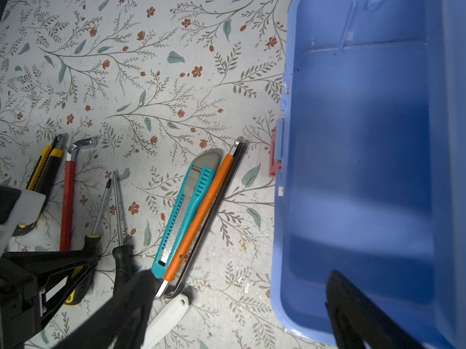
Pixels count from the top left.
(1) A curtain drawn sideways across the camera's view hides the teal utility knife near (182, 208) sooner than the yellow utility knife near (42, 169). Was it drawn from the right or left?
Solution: Right
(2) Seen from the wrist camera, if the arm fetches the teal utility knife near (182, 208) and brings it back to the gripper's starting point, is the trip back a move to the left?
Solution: No
